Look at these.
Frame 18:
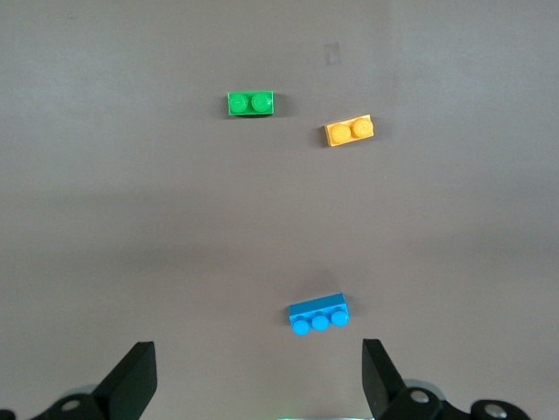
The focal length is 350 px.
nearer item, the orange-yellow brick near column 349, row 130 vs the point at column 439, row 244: the orange-yellow brick near column 349, row 130
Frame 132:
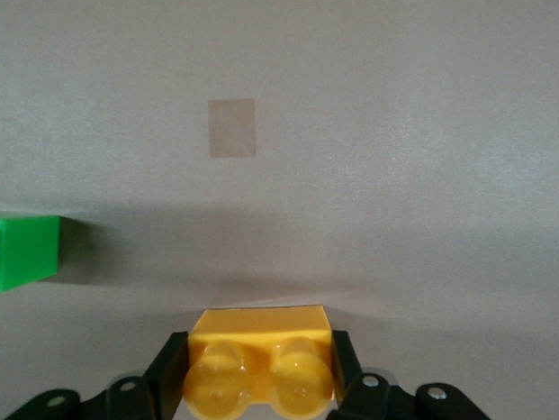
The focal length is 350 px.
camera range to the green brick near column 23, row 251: 15.5 centimeters
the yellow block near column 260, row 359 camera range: 14.6 centimeters
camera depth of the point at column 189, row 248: 17.8 centimeters
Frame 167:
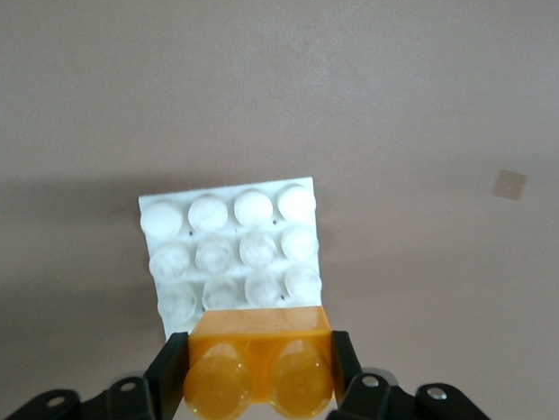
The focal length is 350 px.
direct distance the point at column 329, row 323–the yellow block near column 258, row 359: 16.7 centimeters
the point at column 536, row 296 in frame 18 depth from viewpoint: 58.7 centimeters
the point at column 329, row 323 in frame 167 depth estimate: 30.2 centimeters
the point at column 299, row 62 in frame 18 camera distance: 50.7 centimeters
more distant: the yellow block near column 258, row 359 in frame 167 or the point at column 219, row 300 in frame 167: the point at column 219, row 300 in frame 167
